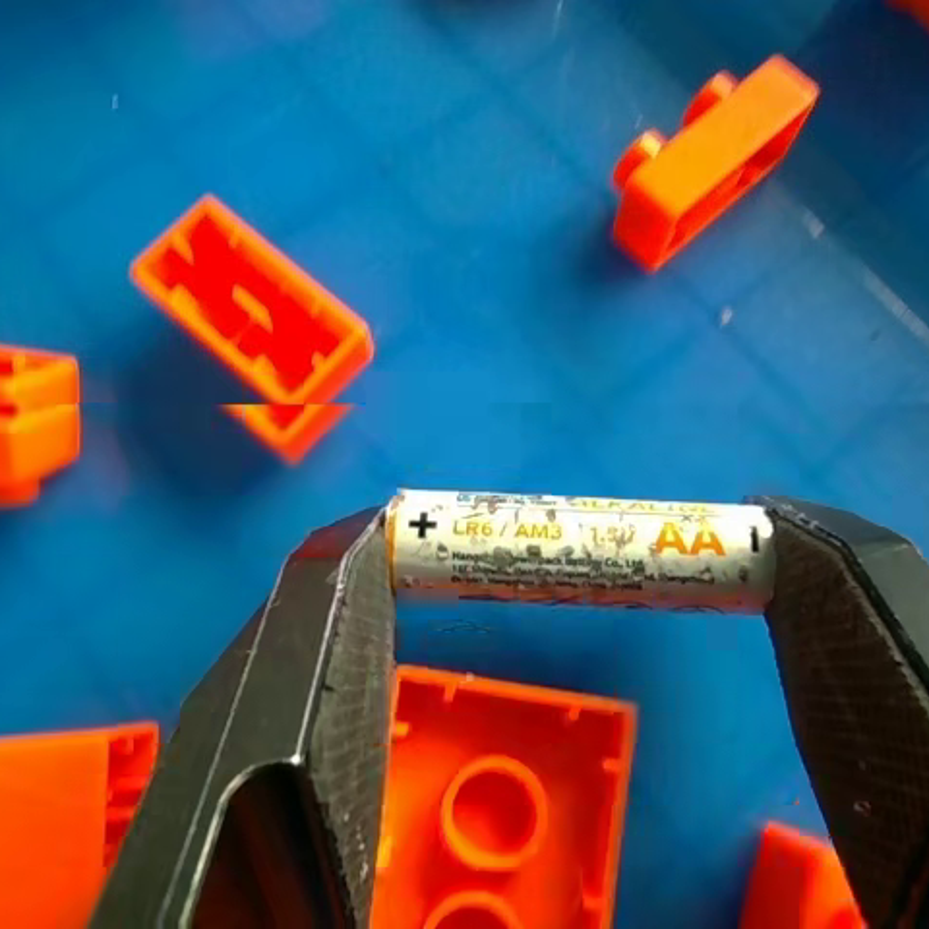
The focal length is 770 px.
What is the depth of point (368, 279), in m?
0.133
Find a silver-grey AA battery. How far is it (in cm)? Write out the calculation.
Pixel: (579, 554)
Opposite edges: (392, 543), (773, 558)
Size in pixels = √((773 - 392)² + (558 - 543)²) = 381 px
Real size ≈ 4.7 cm
Distance = focal length × real size / size in pixels = 770 × 4.7 / 381 = 9.5 cm
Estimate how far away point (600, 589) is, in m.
0.095
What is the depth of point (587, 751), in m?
0.102
